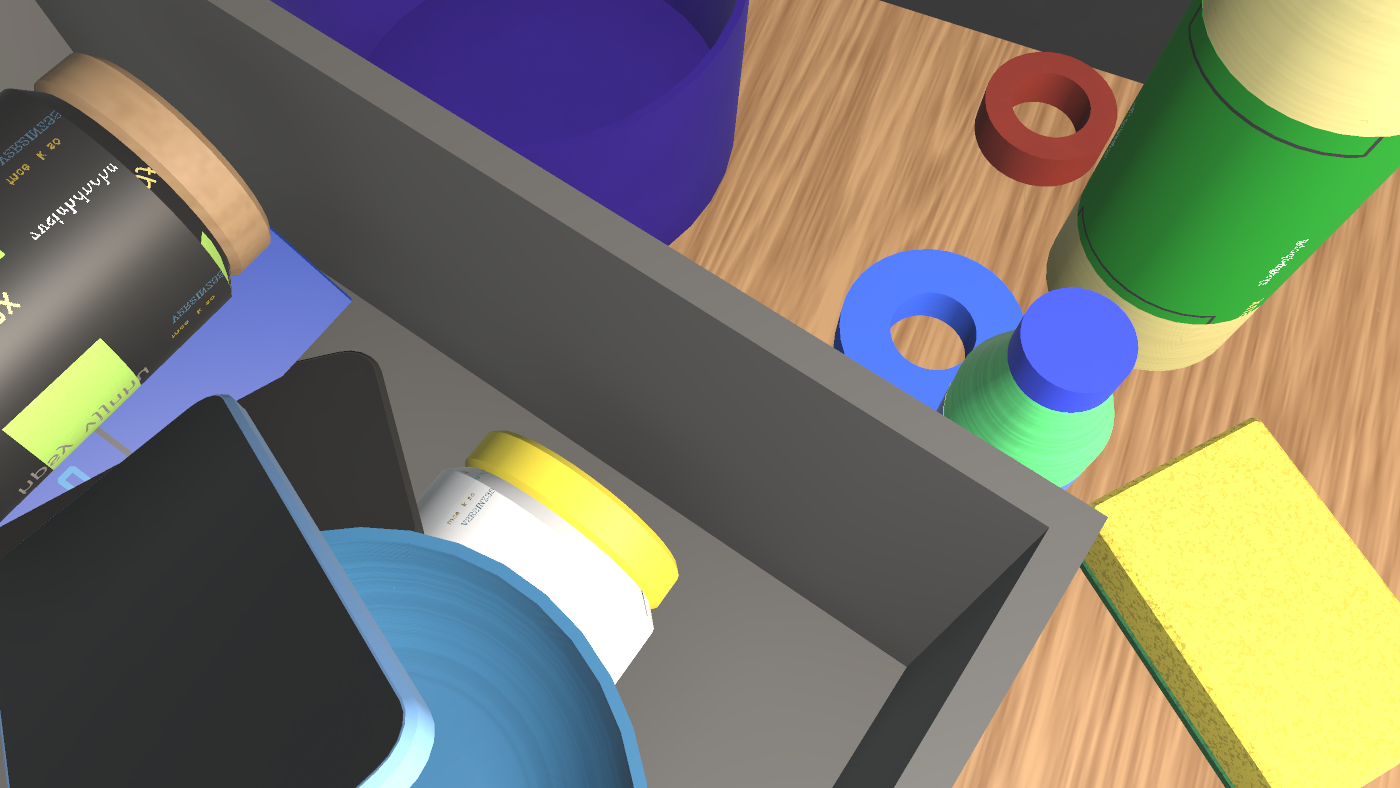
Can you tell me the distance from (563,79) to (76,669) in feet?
1.036

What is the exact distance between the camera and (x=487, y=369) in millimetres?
415

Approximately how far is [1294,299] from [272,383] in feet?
1.249

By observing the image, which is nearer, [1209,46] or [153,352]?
[153,352]

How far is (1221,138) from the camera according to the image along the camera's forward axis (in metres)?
0.325

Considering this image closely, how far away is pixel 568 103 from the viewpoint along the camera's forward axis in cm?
48.1

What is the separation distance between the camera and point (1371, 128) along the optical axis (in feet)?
0.979

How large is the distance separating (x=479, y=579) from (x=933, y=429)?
11.5 centimetres

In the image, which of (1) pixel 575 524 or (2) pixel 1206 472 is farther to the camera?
(2) pixel 1206 472

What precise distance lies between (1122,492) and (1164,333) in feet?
0.215

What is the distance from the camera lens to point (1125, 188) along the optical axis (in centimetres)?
37.6

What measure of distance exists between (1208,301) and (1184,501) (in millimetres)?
68

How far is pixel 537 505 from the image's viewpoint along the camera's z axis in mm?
330

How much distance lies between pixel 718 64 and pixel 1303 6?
0.177 meters

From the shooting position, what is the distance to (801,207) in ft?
1.532

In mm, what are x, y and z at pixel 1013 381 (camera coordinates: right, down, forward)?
(84, -3, 306)

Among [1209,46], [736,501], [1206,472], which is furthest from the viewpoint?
[1206,472]

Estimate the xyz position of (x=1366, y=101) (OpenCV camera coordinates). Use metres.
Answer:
(0.169, -0.074, 0.290)

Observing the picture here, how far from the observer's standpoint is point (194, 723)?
0.715 feet

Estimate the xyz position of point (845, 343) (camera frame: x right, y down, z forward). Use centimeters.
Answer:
(5.4, -1.9, 42.2)

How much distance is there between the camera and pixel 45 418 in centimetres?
27.0

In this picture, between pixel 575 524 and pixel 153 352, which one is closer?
pixel 153 352

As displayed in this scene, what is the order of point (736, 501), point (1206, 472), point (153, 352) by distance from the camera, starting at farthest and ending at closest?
point (1206, 472) → point (736, 501) → point (153, 352)
